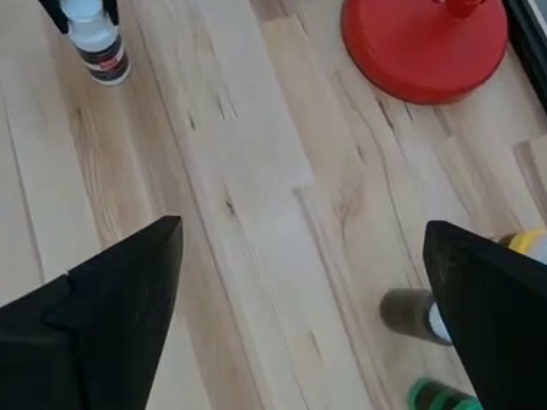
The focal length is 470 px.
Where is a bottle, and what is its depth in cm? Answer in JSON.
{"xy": [93, 31], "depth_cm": 30.7}
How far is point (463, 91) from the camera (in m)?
0.400
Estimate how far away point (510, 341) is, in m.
0.076
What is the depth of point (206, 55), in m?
0.404
